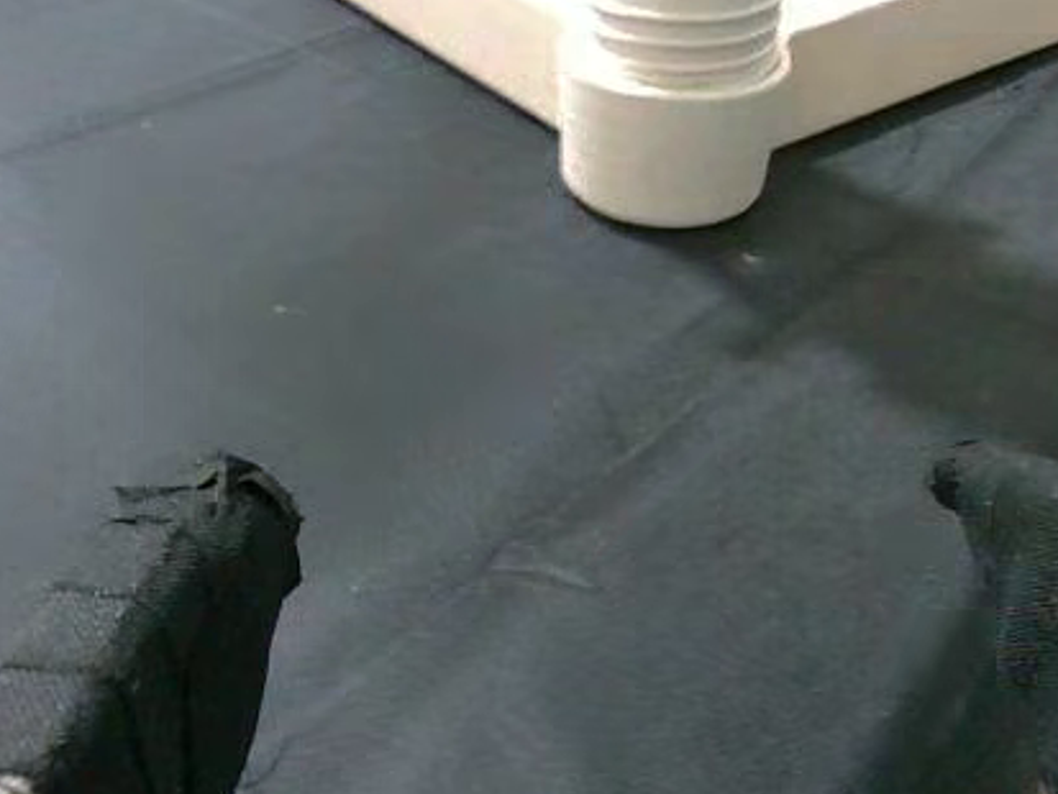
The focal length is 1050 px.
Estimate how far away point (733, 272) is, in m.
0.237
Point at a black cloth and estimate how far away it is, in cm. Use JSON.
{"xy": [98, 198], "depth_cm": 26.1}
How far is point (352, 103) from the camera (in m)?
0.304
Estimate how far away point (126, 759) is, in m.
0.068
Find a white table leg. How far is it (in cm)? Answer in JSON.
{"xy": [675, 55], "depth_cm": 22.7}
